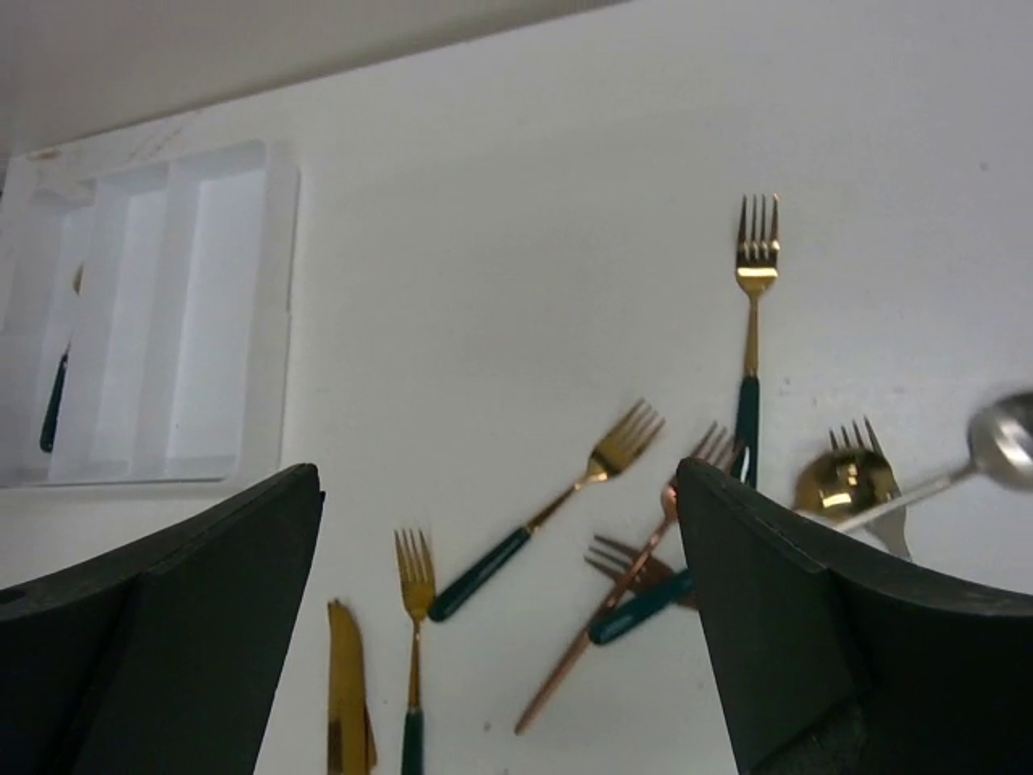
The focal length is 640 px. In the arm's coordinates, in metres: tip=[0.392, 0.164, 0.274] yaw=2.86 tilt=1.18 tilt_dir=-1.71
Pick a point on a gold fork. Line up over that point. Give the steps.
Gold fork: at (636, 428)
Going straight down, the gripper lands at: (645, 534)
Error right in the image ≈ -0.002 m
Error up in the image ≈ 0.063 m
Image right, in the arm's axes = (cos(yaw), sin(yaw)) = (cos(2.86), sin(2.86)) = (-0.961, 0.278)
Image up, in the arm's axes = (-sin(yaw), cos(yaw)) = (-0.278, -0.961)
Move = error right · image right + error up · image up = -0.002 · (-0.961, 0.278) + 0.063 · (-0.278, -0.961) = (-0.016, -0.061) m
Target = tip + move = (0.392, 0.164) + (-0.016, -0.061) = (0.376, 0.103) m
Length of the move = √((-0.016)² + (-0.061)²) = 0.063 m
Lined up already (within 0.02 m)? 0.063 ≥ 0.02, so no
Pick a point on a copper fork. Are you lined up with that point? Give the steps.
Copper fork: at (719, 451)
Going straight down, the gripper lands at: (645, 534)
Error right in the image ≈ 0.045 m
Error up in the image ≈ 0.046 m
Image right, in the arm's axes = (cos(yaw), sin(yaw)) = (cos(2.86), sin(2.86)) = (-0.961, 0.278)
Image up, in the arm's axes = (-sin(yaw), cos(yaw)) = (-0.278, -0.961)
Move = error right · image right + error up · image up = 0.045 · (-0.961, 0.278) + 0.046 · (-0.278, -0.961) = (-0.056, -0.032) m
Target = tip + move = (0.392, 0.164) + (-0.056, -0.032) = (0.336, 0.132) m
Length of the move = √((-0.056)² + (-0.032)²) = 0.064 m
Lined up (within 0.02 m)? 0.064 ≥ 0.02, so no
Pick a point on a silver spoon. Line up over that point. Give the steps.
Silver spoon: at (1003, 427)
Going straight down, the gripper lands at: (645, 534)
Error right in the image ≈ 0.183 m
Error up in the image ≈ 0.047 m
Image right, in the arm's axes = (cos(yaw), sin(yaw)) = (cos(2.86), sin(2.86)) = (-0.961, 0.278)
Image up, in the arm's axes = (-sin(yaw), cos(yaw)) = (-0.278, -0.961)
Move = error right · image right + error up · image up = 0.183 · (-0.961, 0.278) + 0.047 · (-0.278, -0.961) = (-0.189, 0.006) m
Target = tip + move = (0.392, 0.164) + (-0.189, 0.006) = (0.203, 0.170) m
Length of the move = √((-0.189)² + 0.006²) = 0.189 m
Lined up already (within 0.02 m)? 0.189 ≥ 0.02, so no
